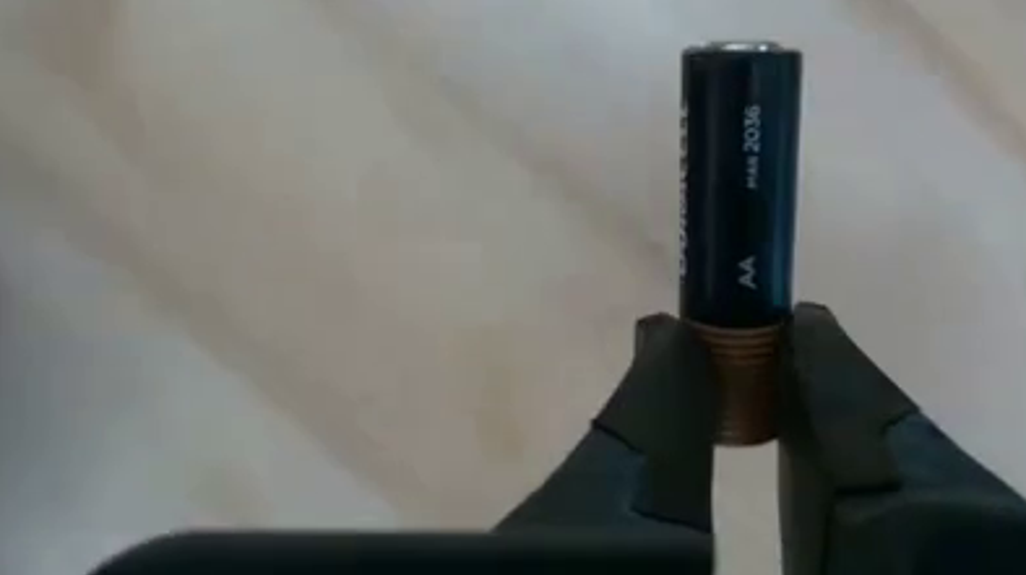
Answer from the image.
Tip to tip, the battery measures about 1.7in.
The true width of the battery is 0.5in.
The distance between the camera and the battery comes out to 3.6in.
